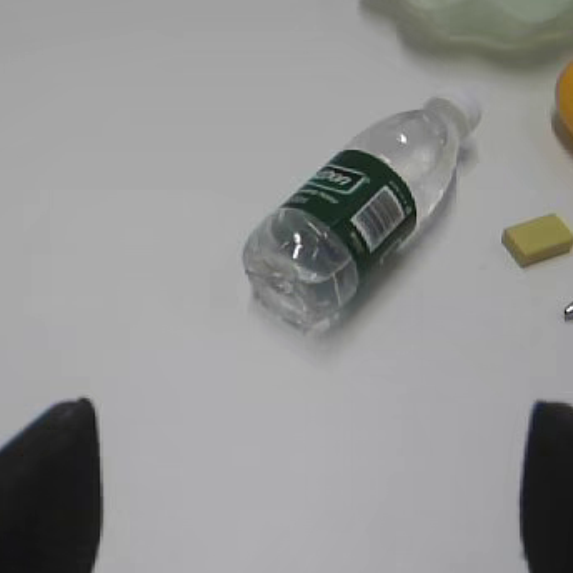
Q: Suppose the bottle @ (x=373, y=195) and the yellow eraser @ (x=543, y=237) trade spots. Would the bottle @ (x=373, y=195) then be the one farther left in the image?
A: No.
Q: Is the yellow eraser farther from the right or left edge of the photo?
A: Left.
